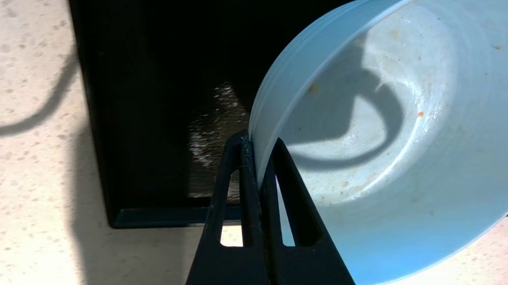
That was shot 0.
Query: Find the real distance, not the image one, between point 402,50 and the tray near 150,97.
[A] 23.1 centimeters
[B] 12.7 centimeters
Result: [B] 12.7 centimeters
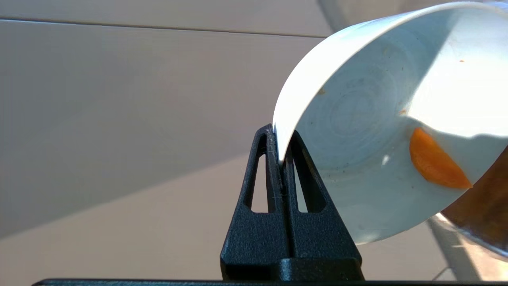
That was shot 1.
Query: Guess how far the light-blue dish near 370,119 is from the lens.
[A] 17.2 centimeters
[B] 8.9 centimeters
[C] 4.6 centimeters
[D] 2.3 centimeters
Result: [A] 17.2 centimeters
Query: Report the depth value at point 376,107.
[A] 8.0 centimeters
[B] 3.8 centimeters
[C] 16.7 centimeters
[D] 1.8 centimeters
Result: [C] 16.7 centimeters
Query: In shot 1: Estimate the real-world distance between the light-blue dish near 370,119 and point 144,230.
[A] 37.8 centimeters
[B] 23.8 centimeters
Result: [B] 23.8 centimeters
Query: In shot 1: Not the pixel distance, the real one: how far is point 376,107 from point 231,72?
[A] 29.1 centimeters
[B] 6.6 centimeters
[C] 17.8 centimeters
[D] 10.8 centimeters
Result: [A] 29.1 centimeters
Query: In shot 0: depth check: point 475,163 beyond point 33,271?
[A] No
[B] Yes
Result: [A] No
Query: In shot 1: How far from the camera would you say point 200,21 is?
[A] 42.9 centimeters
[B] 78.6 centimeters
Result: [A] 42.9 centimeters
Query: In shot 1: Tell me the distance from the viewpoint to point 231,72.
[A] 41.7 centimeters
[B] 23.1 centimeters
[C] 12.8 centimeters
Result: [A] 41.7 centimeters
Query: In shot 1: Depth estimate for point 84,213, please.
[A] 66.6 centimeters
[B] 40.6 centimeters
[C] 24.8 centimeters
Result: [C] 24.8 centimeters
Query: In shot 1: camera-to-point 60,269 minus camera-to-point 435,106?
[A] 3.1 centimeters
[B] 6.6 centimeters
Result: [B] 6.6 centimeters
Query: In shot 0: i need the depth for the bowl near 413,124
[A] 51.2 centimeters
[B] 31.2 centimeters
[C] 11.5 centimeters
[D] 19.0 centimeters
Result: [D] 19.0 centimeters
